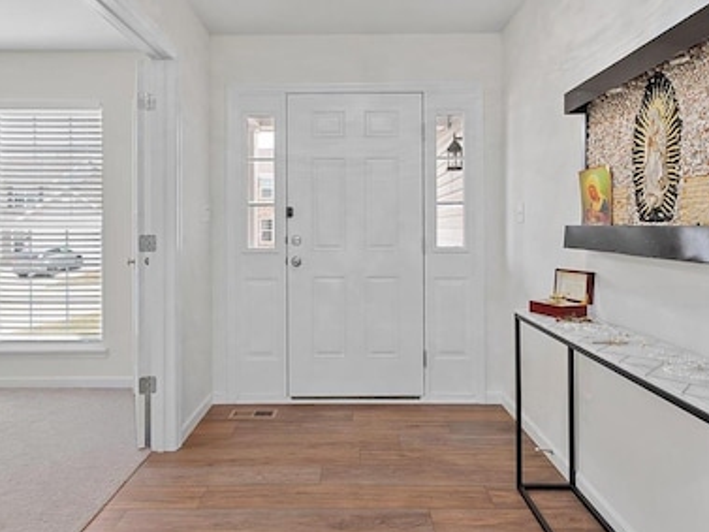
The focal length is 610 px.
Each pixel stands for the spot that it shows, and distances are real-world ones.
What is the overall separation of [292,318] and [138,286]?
1.16m

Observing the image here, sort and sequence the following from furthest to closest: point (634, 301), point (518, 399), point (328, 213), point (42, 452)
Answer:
1. point (328, 213)
2. point (42, 452)
3. point (518, 399)
4. point (634, 301)

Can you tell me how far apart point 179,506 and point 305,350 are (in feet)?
5.21

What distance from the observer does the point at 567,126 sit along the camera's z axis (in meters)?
2.84

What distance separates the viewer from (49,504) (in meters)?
2.66

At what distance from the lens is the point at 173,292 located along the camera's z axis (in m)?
3.25

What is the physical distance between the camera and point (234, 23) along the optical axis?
3.70m

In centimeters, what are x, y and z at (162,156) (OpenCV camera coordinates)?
(-102, -58, 318)

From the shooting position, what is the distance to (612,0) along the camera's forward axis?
232cm

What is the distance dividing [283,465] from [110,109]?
2900 mm

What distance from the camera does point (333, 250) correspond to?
4068 mm

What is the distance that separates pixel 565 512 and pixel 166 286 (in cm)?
216

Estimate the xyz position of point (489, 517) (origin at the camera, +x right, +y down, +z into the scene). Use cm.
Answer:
(54, 100, 254)

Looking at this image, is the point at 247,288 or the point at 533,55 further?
the point at 247,288

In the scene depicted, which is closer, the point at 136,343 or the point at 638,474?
the point at 638,474

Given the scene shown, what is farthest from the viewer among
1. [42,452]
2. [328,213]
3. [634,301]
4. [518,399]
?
[328,213]

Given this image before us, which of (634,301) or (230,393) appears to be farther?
(230,393)

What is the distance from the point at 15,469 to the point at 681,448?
290 centimetres

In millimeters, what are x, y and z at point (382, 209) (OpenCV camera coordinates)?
(186, -384, 4053)

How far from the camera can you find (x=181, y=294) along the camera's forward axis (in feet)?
10.9

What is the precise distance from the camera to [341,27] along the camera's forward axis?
380 cm

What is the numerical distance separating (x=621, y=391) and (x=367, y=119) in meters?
2.38

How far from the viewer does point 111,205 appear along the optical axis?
14.7ft
